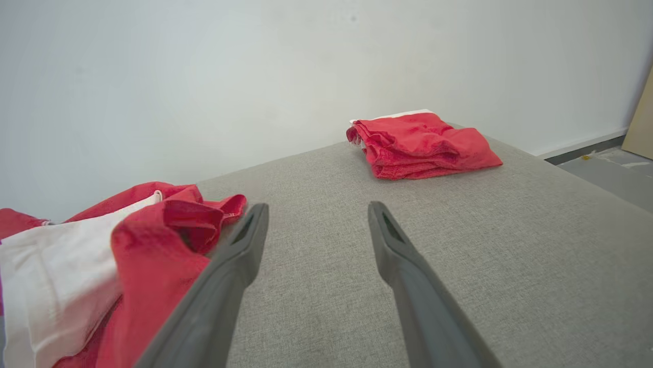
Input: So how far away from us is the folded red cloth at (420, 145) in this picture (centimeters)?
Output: 27.9 cm
